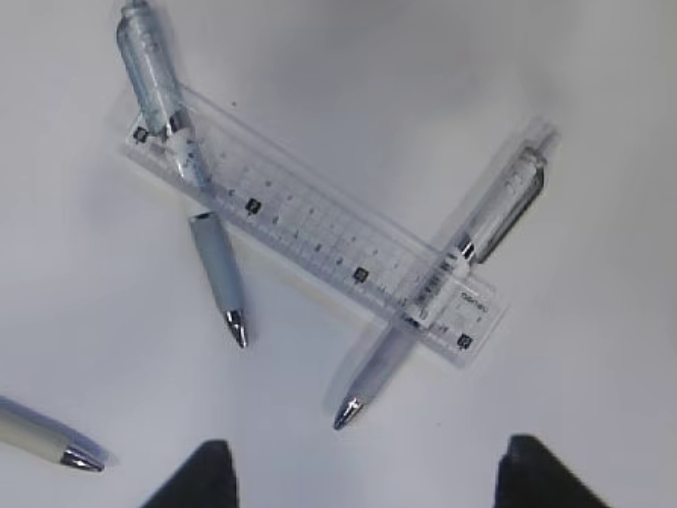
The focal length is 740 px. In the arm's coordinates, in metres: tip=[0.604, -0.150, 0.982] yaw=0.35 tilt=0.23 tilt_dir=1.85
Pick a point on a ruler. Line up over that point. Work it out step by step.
Ruler: at (317, 228)
Going straight down, the gripper lands at: (348, 279)
Error right in the image ≈ -0.013 m
Error up in the image ≈ 0.021 m
Image right, in the arm's axes = (cos(yaw), sin(yaw)) = (cos(0.35), sin(0.35)) = (0.939, 0.343)
Image up, in the arm's axes = (-sin(yaw), cos(yaw)) = (-0.343, 0.939)
Move = error right × image right + error up × image up = -0.013 × (0.939, 0.343) + 0.021 × (-0.343, 0.939) = (-0.019, 0.015) m
Target = tip + move = (0.604, -0.150) + (-0.019, 0.015) = (0.585, -0.135) m
Length of the move = √((-0.019)² + 0.015²) = 0.024 m
Lined up before the move (within 0.02 m)? 0.024 ≥ 0.02, so no
